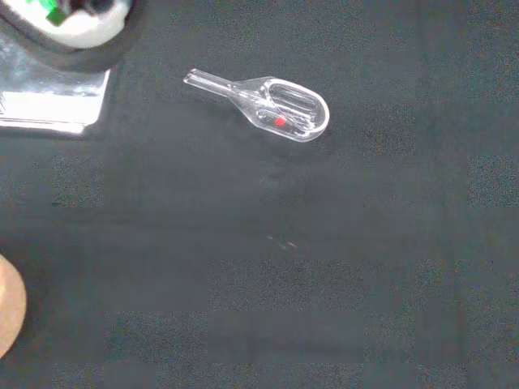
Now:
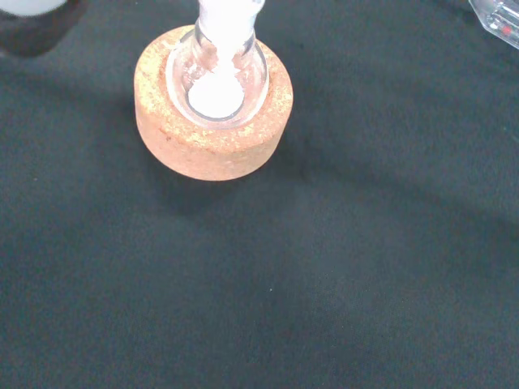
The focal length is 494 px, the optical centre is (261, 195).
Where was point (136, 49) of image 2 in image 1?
out of view
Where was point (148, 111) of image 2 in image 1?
out of view
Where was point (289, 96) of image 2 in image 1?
out of view
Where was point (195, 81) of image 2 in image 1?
out of view
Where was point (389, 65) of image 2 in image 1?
[148, 201]
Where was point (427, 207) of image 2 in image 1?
[177, 357]
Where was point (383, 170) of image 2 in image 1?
[132, 326]
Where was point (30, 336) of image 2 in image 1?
out of view
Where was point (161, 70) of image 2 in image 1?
out of view
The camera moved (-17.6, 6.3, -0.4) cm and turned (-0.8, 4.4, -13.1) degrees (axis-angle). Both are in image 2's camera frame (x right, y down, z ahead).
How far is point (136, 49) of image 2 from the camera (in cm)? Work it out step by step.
Same point in image 1: out of view, so can't triangulate
Estimated depth ≈ 27.9 cm
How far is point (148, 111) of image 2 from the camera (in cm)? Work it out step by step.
Same point in image 1: out of view, so can't triangulate
Estimated depth ≈ 22.9 cm
